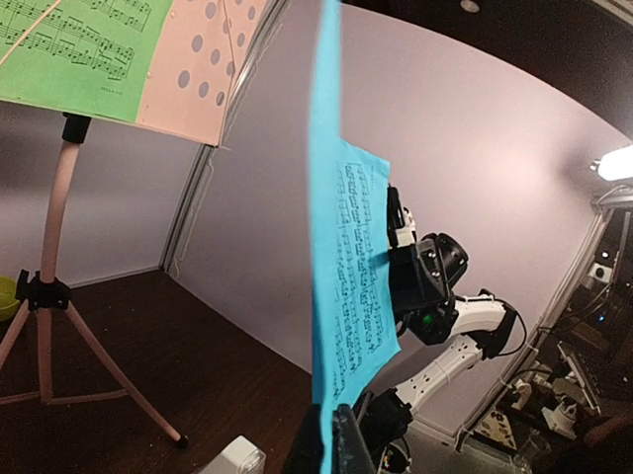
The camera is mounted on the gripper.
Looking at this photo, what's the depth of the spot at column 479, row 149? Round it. Roughly 0.71 metres.
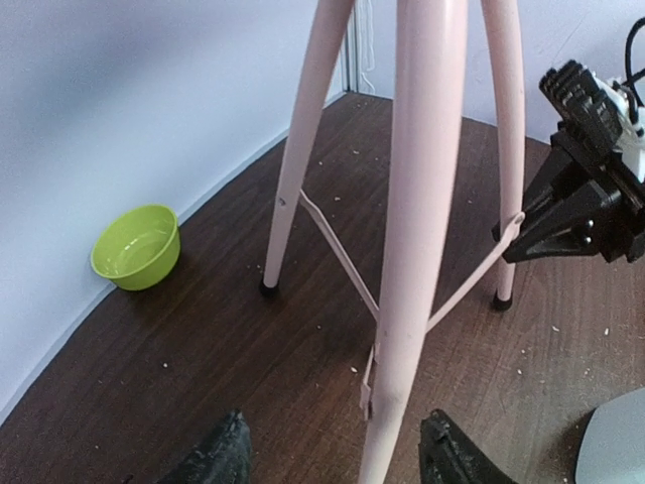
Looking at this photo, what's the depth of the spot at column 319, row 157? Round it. Roughly 0.49 metres.
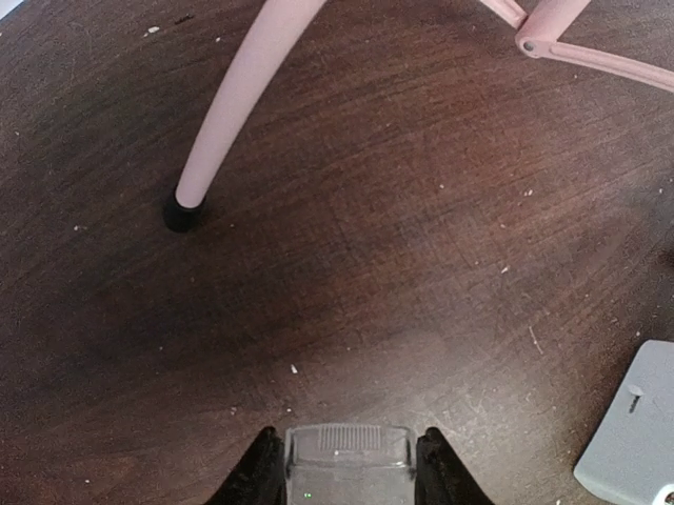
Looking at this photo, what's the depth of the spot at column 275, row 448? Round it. Roughly 0.08 metres.
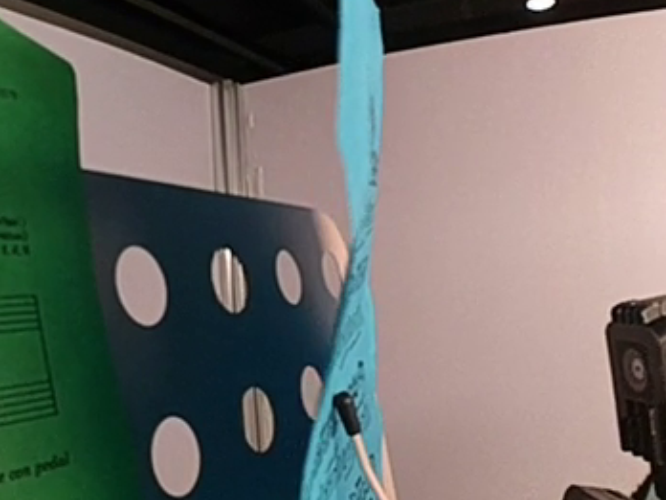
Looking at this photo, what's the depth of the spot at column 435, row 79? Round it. Roughly 0.72 metres.
